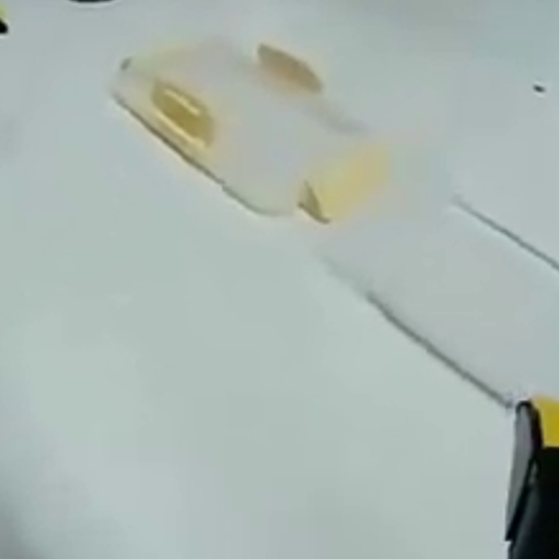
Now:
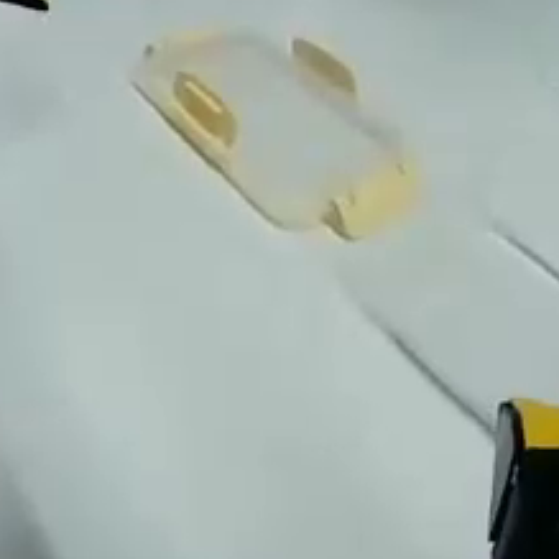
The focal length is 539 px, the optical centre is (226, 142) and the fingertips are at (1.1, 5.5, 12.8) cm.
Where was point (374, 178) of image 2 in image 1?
[344, 167]
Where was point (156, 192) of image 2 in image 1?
[143, 190]
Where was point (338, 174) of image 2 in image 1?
[312, 165]
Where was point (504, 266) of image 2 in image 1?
[471, 237]
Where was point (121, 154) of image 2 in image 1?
[105, 159]
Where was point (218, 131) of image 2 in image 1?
[197, 132]
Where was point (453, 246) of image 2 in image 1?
[422, 223]
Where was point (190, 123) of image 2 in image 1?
[169, 127]
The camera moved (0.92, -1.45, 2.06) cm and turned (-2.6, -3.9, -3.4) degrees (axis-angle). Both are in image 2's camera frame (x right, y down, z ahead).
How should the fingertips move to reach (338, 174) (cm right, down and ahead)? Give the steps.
Match in image 1: (312, 165)
Lens distortion: small
Corrected for the turn = (312, 165) rotated by (2.6, 3.9, 3.4) degrees = (349, 147)
Parallax in y = 147 - 174 = -27 px
Pixels from centre = 147 - 142 = 5 px
Depth = (focal length * move down - pixels from centre * move ahead) / parallax = (539 * (-1.45) - 5 * 2.06) / (-27) = (-781.55 - 10.3) / (-27) = -791.85 / (-27) = 29.3 cm
Right of the camera = (x - centre x) * depth / focal length = (338 - 226) * 29.3 / 539 = 6.1 cm
Down from the camera = (y - centre y) * depth / focal length = (174 - 142) * 29.3 / 539 = 1.7 cm
From the fingertips = (right, down, depth) - fingertips = (6.1, 1.7, 29.3) - (1.1, 5.5, 12.8) = (5.0, -3.8, 16.5) cm
Is that point where the fingertips would close? no
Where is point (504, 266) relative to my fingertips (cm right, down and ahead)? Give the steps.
Match in image 1: (471, 237)
Lens distortion: too large to triangulate
Depth by eye ≈ 25.4 cm
Right of the camera ≈ 14.8 cm
Down from the camera ≈ 6.6 cm
From the fingertips = (right, down, depth) - fingertips = (14.8, 6.6, 25.4) - (1.1, 5.5, 12.8) = (13.7, 1.1, 12.6) cm
Is that point where the fingertips would close? no
